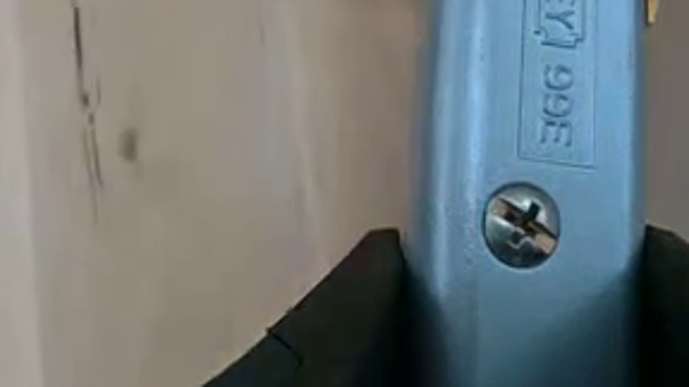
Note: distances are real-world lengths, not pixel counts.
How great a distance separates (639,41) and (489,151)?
0.026m

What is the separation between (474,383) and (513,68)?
3.8 centimetres

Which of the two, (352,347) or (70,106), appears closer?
(352,347)

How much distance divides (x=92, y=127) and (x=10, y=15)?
3.2cm

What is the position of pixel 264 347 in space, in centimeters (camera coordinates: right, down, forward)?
(-0.7, 1.4, 7.4)

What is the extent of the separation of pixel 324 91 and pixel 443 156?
0.064m

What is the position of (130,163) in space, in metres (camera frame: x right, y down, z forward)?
(-0.042, -0.006, 0.160)

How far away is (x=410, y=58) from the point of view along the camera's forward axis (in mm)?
151

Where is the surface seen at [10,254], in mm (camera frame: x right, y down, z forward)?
(-65, 11, 162)

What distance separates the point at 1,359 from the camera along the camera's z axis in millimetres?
160

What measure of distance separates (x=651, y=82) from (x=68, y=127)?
0.116 meters

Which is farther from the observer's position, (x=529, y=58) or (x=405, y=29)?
(x=405, y=29)

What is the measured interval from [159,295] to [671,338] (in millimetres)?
102

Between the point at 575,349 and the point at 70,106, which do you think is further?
the point at 70,106

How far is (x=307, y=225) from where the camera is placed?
15.1cm

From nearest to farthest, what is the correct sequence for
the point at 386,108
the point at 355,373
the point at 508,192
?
the point at 355,373, the point at 508,192, the point at 386,108

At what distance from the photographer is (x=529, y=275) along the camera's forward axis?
0.291ft

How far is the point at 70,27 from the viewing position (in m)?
0.167

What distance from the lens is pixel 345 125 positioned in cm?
15.2

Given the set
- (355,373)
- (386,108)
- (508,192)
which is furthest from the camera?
(386,108)

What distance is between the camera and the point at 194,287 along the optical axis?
0.154m

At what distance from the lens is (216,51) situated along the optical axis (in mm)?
159

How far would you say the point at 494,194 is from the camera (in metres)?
0.091
